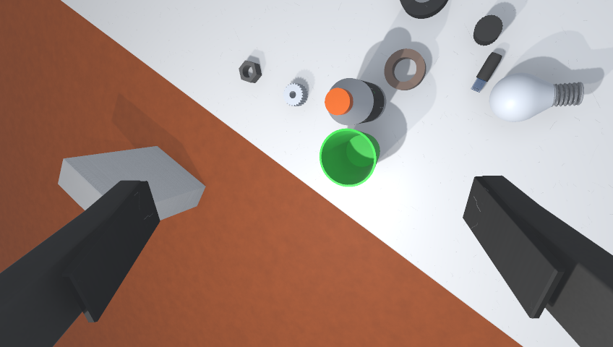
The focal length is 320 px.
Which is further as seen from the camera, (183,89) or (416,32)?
(183,89)

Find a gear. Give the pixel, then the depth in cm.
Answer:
[298,93], 50.2 cm

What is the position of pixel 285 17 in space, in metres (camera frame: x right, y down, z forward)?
(-0.033, -0.247, 0.509)

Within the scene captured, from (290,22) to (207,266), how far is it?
5.906 ft

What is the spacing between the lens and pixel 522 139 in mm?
408

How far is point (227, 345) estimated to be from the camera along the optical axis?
6.760 ft

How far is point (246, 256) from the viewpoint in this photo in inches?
72.93

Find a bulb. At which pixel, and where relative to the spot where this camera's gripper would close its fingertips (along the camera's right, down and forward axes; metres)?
(530, 96), offset (0.244, -0.093, 0.241)

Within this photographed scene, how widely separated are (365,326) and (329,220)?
1.854 ft

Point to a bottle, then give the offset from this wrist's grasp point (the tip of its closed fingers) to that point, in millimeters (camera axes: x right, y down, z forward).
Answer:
(355, 101), offset (55, -92, 261)

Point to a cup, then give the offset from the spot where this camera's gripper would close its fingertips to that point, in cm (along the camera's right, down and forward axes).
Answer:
[349,157], offset (6.6, -3.4, 39.4)

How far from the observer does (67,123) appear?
7.614ft

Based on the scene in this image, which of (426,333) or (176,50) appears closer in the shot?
(176,50)

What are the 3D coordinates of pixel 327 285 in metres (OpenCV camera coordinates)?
(0.107, 0.582, 1.662)

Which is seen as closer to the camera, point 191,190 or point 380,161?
point 380,161

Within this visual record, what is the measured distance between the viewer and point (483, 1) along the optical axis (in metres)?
0.398

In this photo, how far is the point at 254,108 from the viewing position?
22.25 inches

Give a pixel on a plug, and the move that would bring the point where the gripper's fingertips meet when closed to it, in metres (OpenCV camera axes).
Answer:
(486, 71), offset (0.223, -0.136, 0.289)

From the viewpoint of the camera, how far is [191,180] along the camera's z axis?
185.5 centimetres

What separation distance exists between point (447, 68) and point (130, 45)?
61.0 centimetres

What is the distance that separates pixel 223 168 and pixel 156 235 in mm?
776

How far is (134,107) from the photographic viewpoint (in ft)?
6.577

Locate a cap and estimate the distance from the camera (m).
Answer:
(487, 30), 0.377 m
